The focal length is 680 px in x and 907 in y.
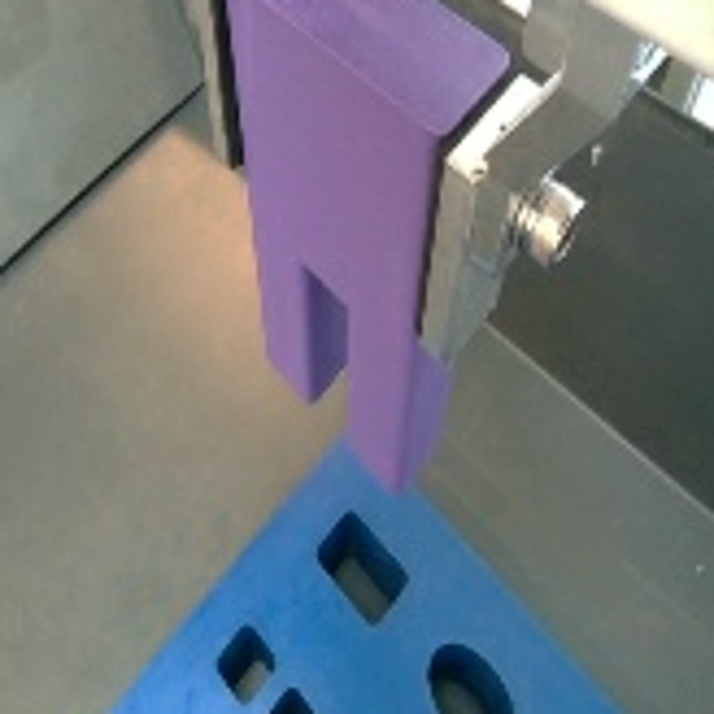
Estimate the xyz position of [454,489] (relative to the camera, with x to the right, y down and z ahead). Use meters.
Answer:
(0.060, 0.061, 0.424)

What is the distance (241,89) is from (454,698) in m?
0.300

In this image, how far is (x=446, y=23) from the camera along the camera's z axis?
0.375ft

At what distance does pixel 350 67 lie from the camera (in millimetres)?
110

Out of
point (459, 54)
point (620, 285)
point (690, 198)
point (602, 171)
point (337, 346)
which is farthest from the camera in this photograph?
point (620, 285)

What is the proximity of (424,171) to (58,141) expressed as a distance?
47.3 centimetres

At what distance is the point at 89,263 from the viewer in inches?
19.35

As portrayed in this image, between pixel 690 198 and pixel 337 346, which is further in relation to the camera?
pixel 690 198

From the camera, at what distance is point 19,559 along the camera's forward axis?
397mm

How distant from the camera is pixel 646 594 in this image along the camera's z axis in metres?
0.399

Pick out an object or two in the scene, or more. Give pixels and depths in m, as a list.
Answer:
- block (354, 150): 0.120 m

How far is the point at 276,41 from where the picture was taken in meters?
0.121

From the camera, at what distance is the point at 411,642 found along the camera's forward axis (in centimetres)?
33.5

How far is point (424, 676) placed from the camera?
12.93 inches

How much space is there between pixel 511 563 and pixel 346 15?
331 millimetres

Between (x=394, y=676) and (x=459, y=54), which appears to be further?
(x=394, y=676)

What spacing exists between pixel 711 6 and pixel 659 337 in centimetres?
33.8

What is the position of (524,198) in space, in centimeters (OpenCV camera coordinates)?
(2.7, -1.9, 11.0)
